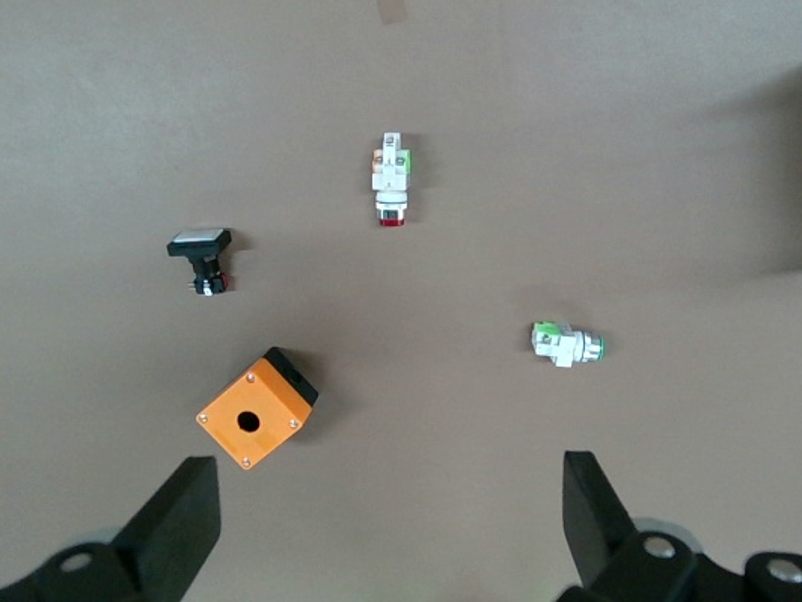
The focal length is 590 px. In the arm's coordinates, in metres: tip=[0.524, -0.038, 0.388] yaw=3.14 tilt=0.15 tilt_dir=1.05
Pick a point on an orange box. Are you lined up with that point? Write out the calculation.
Orange box: pixel (264, 406)
Where the gripper would land: (452, 218)
Gap right in the picture ≈ -0.173 m
Gap up in the picture ≈ -0.162 m
Picture right, in the arm's axes = (cos(yaw), sin(yaw)) = (cos(3.14), sin(3.14)) = (-1.000, 0.002)
Picture up, in the arm's axes = (-sin(yaw), cos(yaw)) = (-0.002, -1.000)
Move = gap right · picture right + gap up · picture up = -0.173 · (-1.000, 0.002) + (-0.162) · (-0.002, -1.000) = (0.173, 0.162) m
Goal = tip + move = (0.524, -0.038) + (0.173, 0.162) = (0.697, 0.124) m
Length of the move = √(0.173² + 0.162²) = 0.237 m
Lined up (within 0.02 m)? 0.237 ≥ 0.02, so no
